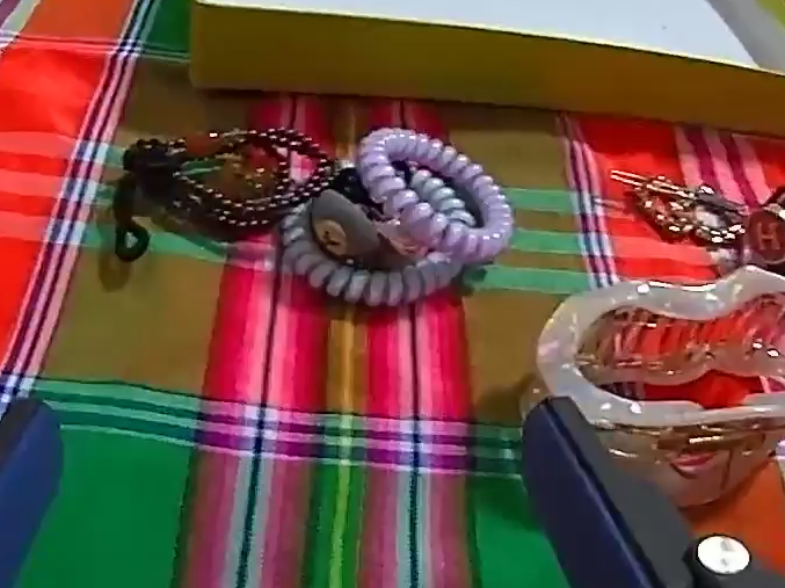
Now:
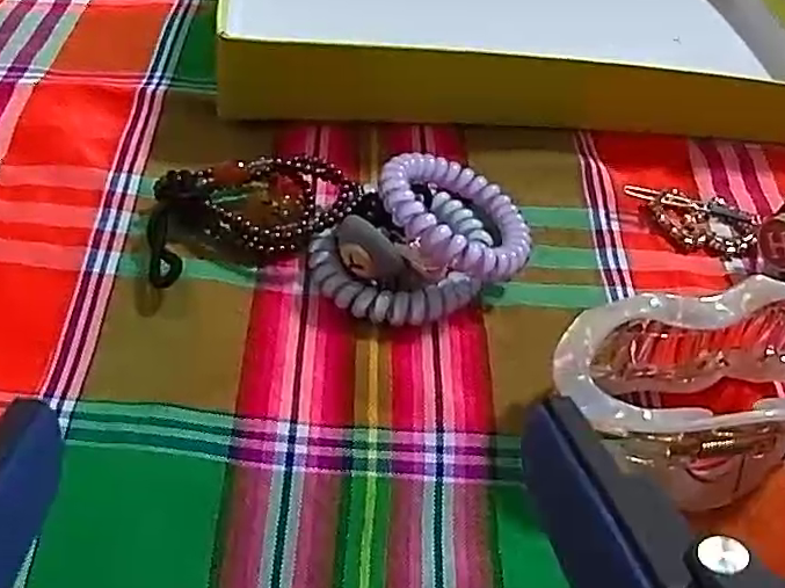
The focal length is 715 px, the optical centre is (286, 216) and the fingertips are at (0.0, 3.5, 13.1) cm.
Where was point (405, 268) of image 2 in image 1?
[383, 247]
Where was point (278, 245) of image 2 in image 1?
[250, 220]
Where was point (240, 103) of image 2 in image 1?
[214, 72]
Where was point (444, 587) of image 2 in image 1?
[419, 582]
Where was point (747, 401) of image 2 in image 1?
[734, 396]
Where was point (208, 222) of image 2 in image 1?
[178, 194]
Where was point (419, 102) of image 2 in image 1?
[399, 76]
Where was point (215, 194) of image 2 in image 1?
[186, 165]
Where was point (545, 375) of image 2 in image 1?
[528, 362]
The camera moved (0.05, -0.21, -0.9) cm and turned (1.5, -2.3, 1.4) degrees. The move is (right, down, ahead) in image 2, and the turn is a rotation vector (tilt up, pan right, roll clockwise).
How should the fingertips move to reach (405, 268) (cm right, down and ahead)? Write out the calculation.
Same point in image 1: (383, 247)
Lens distortion: small
Without the rotation = (383, 247) rotated by (-1.5, 2.3, -1.4) degrees = (414, 263)
Shift in x = 414 - 405 = 9 px, too small to triangulate
Depth by eye: about 19.6 cm
Right of the camera = (x - centre x) * depth / focal length = (405 - 286) * 19.6 / 715 = 3.3 cm
Down from the camera = (y - centre y) * depth / focal length = (268 - 216) * 19.6 / 715 = 1.4 cm
Offset = (right, down, depth) - fingertips = (3.3, 1.4, 19.6) - (0.0, 3.5, 13.1) = (3.3, -2.1, 6.5) cm
Between the fingers? no
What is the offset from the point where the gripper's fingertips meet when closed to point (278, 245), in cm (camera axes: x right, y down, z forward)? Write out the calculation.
Same point in image 1: (250, 220)
Lens distortion: small
Without the rotation = (250, 220) rotated by (-1.5, 2.3, -1.4) degrees = (279, 239)
Shift in y = 239 - 245 = -6 px, too small to triangulate
Depth by eye: about 21.2 cm
Right of the camera = (x - centre x) * depth / focal length = (278 - 286) * 21.2 / 715 = -0.2 cm
Down from the camera = (y - centre y) * depth / focal length = (245 - 216) * 21.2 / 715 = 0.9 cm
Offset = (right, down, depth) - fingertips = (-0.2, 0.9, 21.2) - (0.0, 3.5, 13.1) = (-0.2, -2.6, 8.1) cm
Between the fingers? no
